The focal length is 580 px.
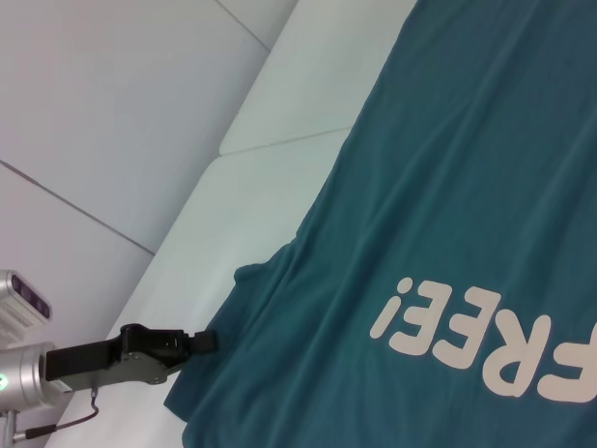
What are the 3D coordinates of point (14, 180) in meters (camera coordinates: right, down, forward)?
(-0.382, -0.059, 0.803)

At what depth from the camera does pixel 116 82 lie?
0.86m

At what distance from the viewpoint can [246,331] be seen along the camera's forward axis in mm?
556

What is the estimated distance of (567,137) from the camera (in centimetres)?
39.3

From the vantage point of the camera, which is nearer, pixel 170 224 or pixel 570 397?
pixel 570 397

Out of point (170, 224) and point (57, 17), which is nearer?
point (57, 17)

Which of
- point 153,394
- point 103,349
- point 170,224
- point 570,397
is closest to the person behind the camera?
point 570,397

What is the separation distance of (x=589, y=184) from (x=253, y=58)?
727 mm

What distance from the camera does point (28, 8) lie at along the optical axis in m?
0.79

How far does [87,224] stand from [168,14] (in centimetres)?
33.9

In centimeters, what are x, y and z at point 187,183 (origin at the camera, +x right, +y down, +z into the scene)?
(-17.7, -6.5, 93.9)

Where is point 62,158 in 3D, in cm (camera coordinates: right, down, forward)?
(-33.1, -9.2, 83.3)

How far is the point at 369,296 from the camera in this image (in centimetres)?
45.3

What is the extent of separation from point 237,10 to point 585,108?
699 mm

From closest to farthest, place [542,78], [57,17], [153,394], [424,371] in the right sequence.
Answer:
1. [424,371]
2. [542,78]
3. [153,394]
4. [57,17]

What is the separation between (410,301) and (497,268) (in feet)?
0.23

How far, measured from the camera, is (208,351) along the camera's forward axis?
55.3 centimetres

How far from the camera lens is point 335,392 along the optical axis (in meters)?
0.43

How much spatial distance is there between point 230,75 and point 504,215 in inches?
26.32

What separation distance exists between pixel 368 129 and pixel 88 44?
46.8 centimetres

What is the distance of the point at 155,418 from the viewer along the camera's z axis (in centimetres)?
61.3

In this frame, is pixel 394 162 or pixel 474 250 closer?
pixel 474 250

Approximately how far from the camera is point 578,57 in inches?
16.77
